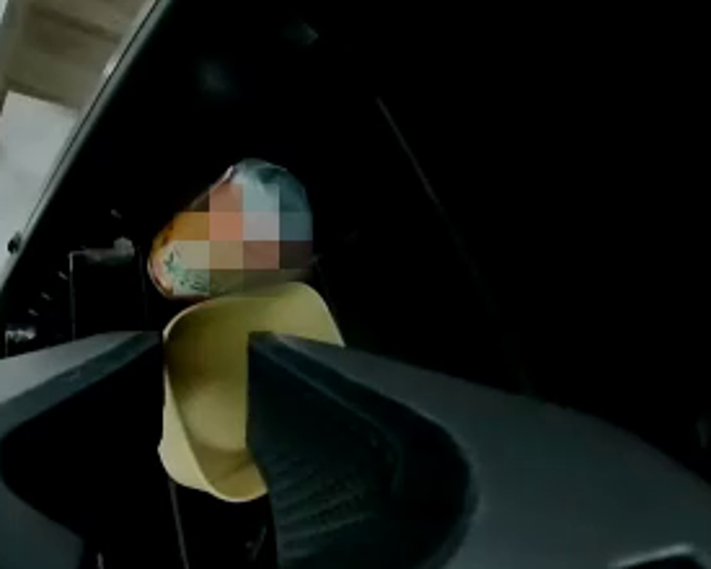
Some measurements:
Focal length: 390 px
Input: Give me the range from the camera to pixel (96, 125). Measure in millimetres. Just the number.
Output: 183
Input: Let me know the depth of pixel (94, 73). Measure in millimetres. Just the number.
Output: 676
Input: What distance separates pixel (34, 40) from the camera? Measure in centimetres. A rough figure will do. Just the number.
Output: 51
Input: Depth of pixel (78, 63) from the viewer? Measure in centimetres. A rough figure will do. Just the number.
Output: 63
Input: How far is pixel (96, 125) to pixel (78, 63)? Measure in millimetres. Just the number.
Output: 744
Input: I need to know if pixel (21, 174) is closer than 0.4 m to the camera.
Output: No.
